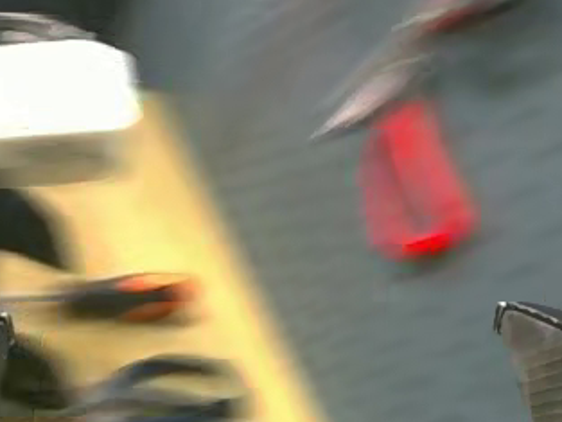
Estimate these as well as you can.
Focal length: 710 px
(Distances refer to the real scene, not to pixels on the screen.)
Measured point to point, point (530, 376) and point (307, 175) are 33.9 centimeters apart.
In camera coordinates, point (397, 360) has a depth of 35.9 centimeters.
In camera coordinates, point (415, 117) has a depth of 36.8 centimeters.
The distance from the camera to point (428, 20) is 36.0 centimeters.
Between point (494, 112) and point (412, 33), the distance is 6.7 centimeters.
By my estimate, point (494, 112) is 33.1 centimeters from the camera.
The range from the camera to point (307, 175) is 43.8 centimeters.
